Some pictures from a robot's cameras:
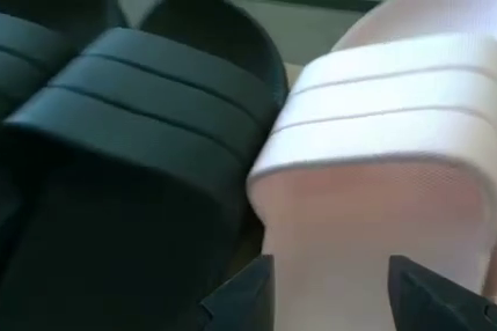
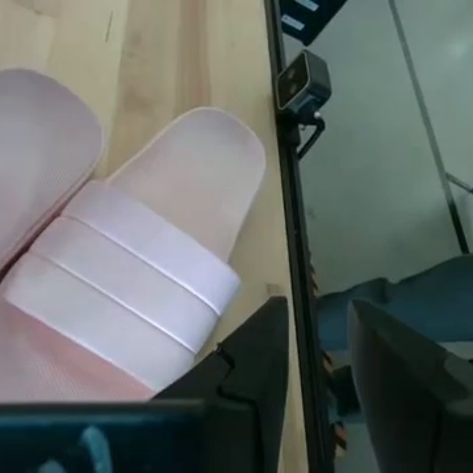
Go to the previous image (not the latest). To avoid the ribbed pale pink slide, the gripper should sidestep left.
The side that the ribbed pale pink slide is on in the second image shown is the left.
